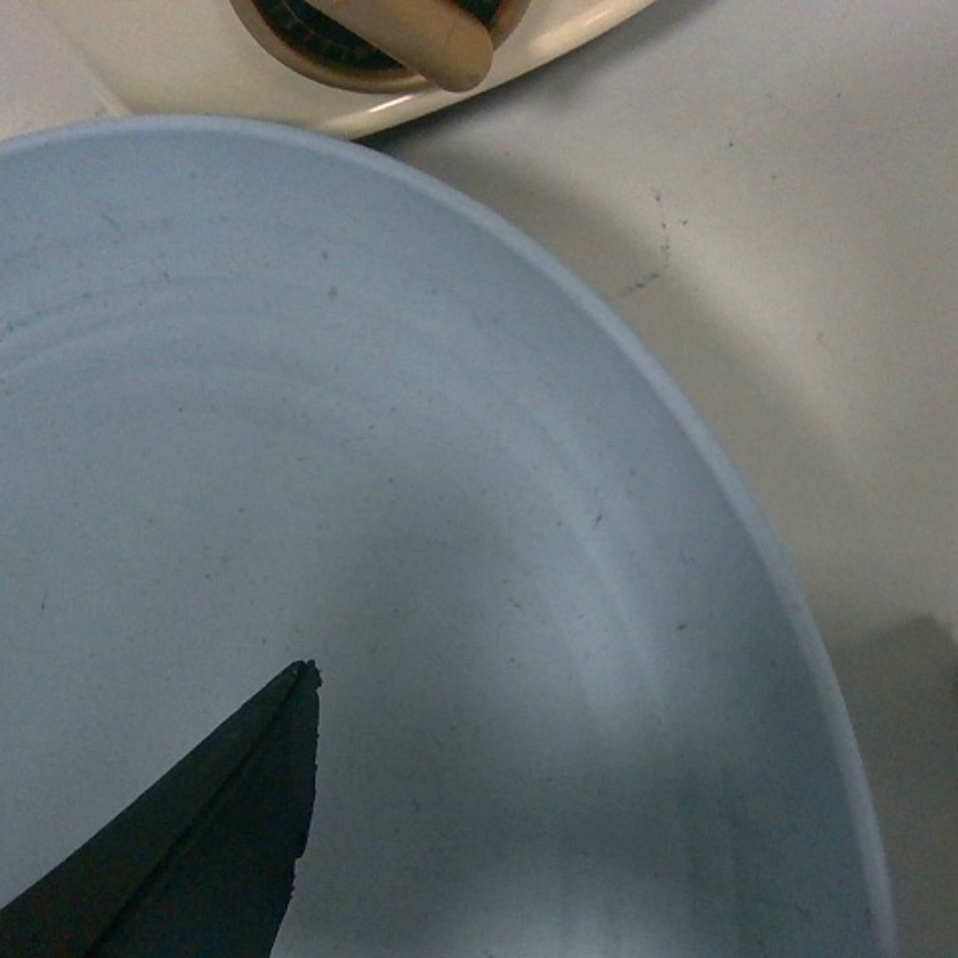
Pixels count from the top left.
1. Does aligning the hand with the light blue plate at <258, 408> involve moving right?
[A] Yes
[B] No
[B]
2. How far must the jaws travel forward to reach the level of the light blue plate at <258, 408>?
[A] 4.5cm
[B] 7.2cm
[A]
